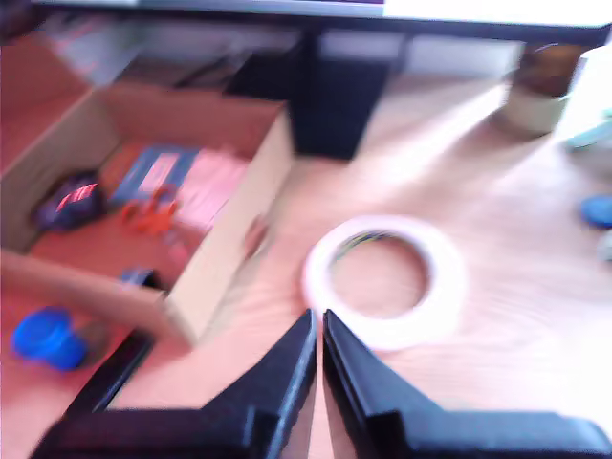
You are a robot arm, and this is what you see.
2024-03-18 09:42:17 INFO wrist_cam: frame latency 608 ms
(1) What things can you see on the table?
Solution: There is a cardboard box with assorted items in it, a pale ring like a roll of tape, a small blue object beside the box, a black stand and a jar at the back.
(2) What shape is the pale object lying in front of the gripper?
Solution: A round ring with a hole
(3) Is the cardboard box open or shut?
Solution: Open
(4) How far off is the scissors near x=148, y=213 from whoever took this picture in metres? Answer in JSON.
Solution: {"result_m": 0.407}
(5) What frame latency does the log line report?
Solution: The log line reports a frame latency of 608 ms.
